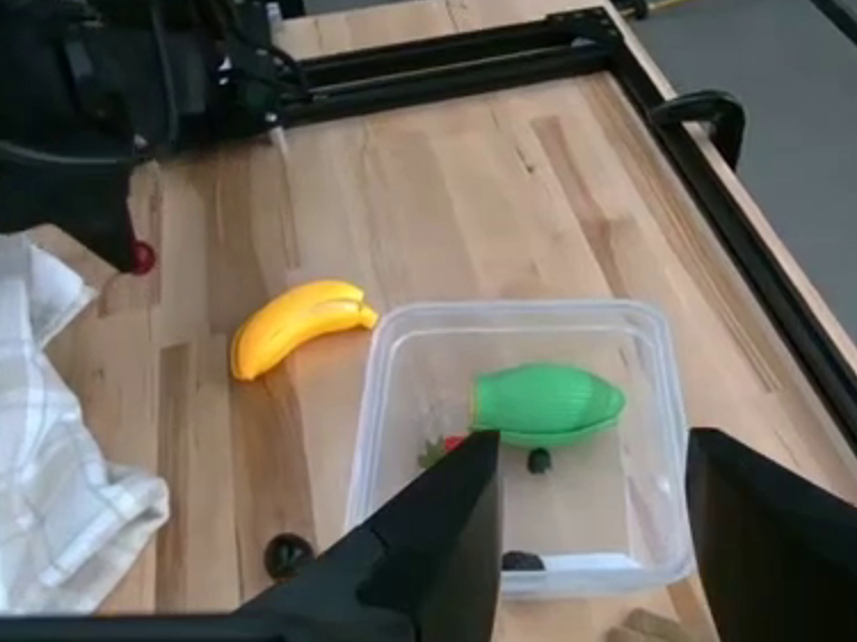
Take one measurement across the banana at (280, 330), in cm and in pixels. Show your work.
True span ~ 9.0 cm
Opposite edges: (232, 351), (362, 295)
Span in the image = sqrt((362 - 232)**2 + (351 - 295)**2) = 142 px
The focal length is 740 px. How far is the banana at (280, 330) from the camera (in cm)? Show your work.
Depth = focal length * true span / span in the image = 740 * 9.0 / 142 = 46.9 cm
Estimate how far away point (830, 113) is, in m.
2.087
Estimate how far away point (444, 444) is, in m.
0.446
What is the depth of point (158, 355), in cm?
49.6
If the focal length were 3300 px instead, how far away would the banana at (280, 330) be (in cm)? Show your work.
Depth = focal length * true span / span in the image = 3300 * 9.0 / 142 = 209.2 cm
